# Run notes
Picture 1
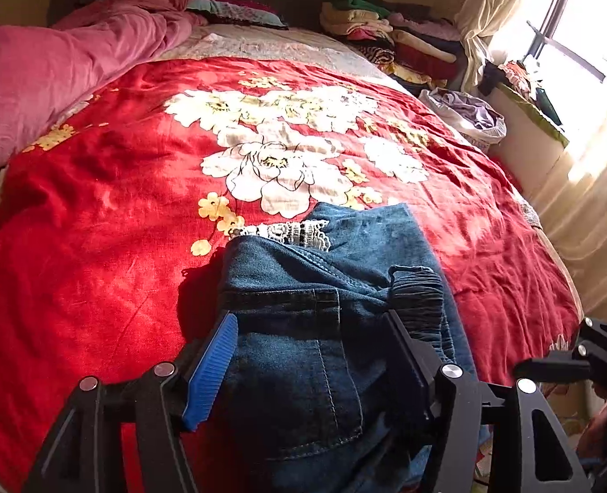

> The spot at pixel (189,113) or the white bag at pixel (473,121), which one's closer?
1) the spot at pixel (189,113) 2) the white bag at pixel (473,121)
1
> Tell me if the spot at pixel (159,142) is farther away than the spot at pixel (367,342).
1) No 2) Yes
2
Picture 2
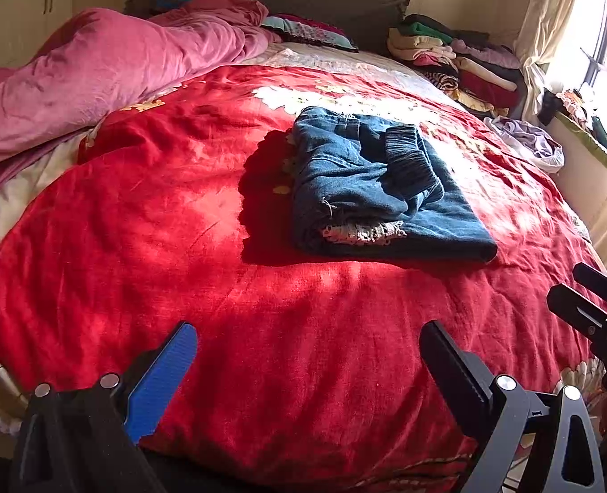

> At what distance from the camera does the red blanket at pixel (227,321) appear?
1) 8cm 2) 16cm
2
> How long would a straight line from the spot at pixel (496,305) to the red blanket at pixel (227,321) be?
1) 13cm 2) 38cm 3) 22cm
3
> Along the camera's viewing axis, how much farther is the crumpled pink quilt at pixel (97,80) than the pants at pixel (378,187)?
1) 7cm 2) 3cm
1
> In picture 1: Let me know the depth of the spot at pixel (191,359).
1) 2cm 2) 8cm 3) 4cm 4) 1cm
2
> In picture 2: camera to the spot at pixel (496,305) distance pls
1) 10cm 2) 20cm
2
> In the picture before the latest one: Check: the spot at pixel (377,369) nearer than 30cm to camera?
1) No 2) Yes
2
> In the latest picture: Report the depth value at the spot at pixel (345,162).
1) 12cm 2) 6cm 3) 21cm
3
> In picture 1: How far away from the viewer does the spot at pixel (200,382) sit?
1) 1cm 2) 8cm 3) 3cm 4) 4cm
2
